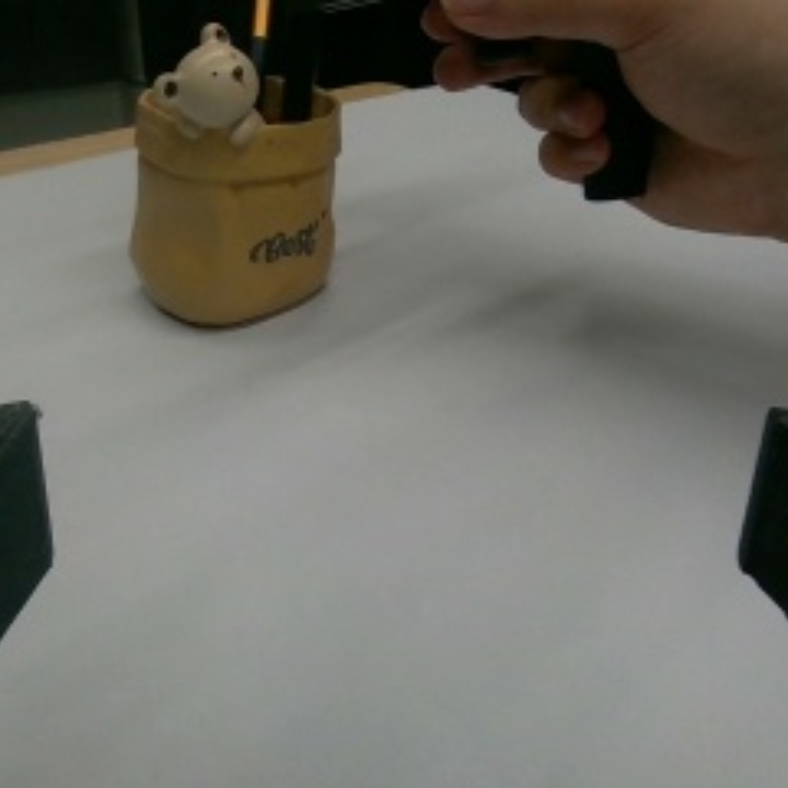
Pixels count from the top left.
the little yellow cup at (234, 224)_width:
0.072 m.
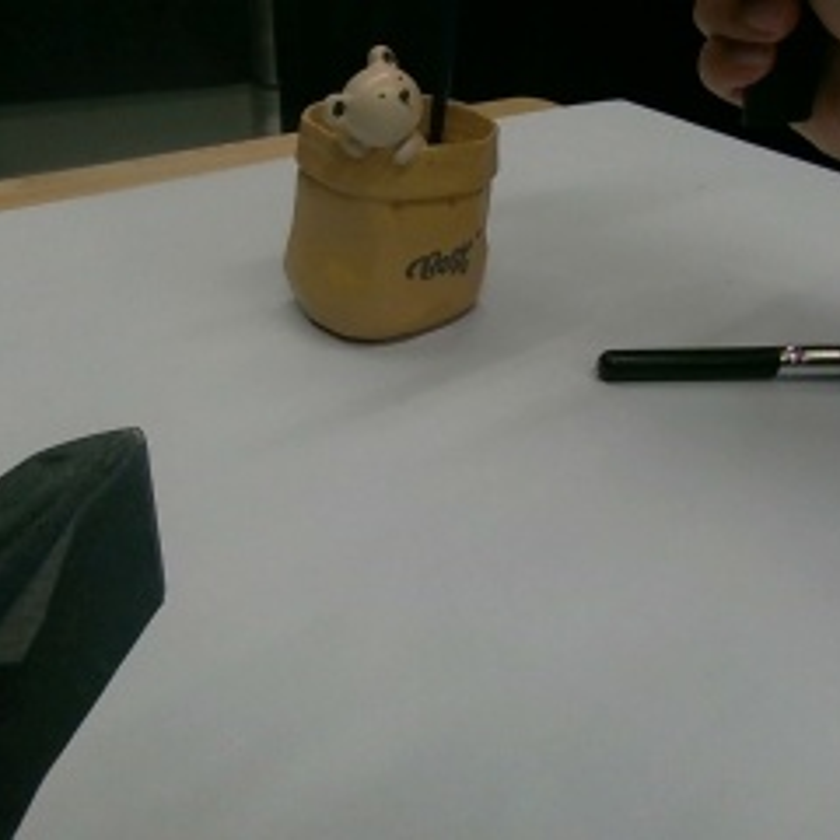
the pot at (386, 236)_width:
0.074 m.
